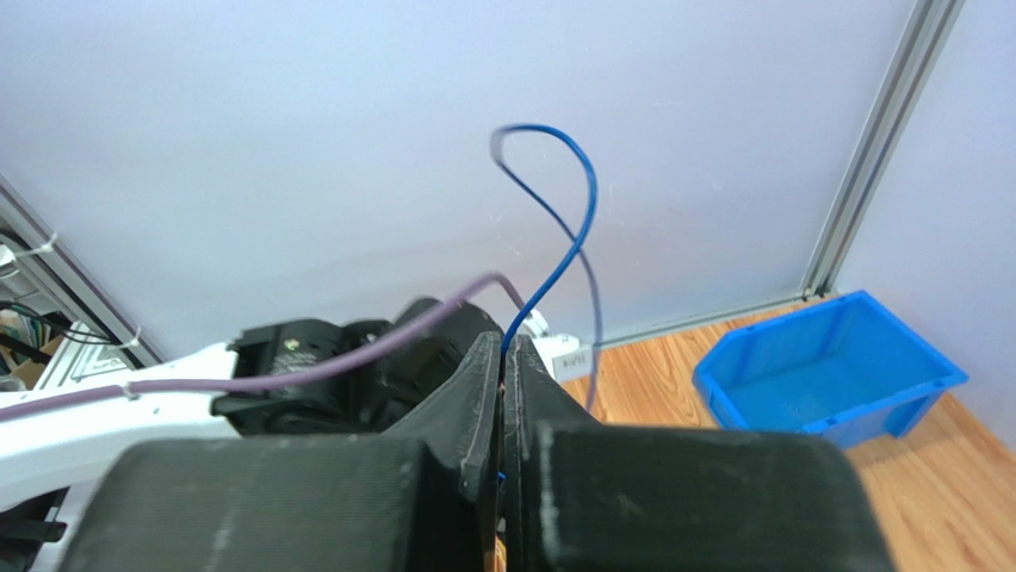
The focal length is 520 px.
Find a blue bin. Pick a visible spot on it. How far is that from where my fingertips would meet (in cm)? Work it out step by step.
Where the fingertips would meet: pixel (499, 343), depth ≈ 14.9 cm
Blue bin: pixel (826, 372), depth ≈ 70.9 cm
Forward = object depth − fingertip depth = 70.9 − 14.9 = 56.0 cm
Right of the fingertips ≈ 45.3 cm
Down from the fingertips ≈ 10.8 cm
Distance = √(forward² + right² + down²) = √(56.0² + 45.3² + 10.8²) = 72.8 cm
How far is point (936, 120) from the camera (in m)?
0.611
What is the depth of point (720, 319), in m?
0.849
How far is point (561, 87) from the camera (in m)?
0.566
